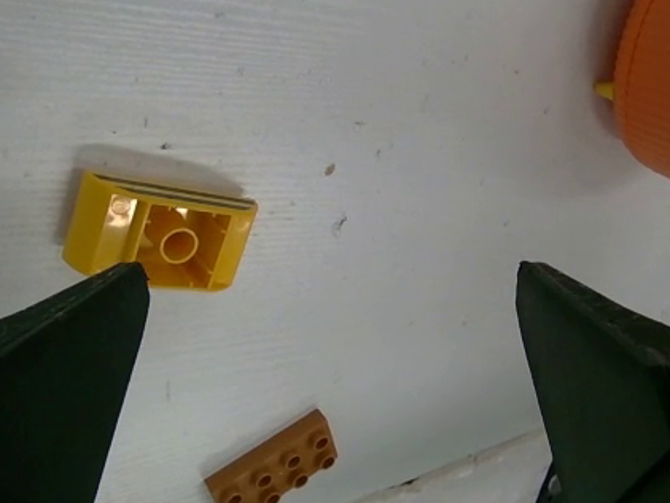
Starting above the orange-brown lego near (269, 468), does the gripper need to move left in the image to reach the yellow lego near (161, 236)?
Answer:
yes
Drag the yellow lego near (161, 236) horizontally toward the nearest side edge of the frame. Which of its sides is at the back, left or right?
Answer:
right
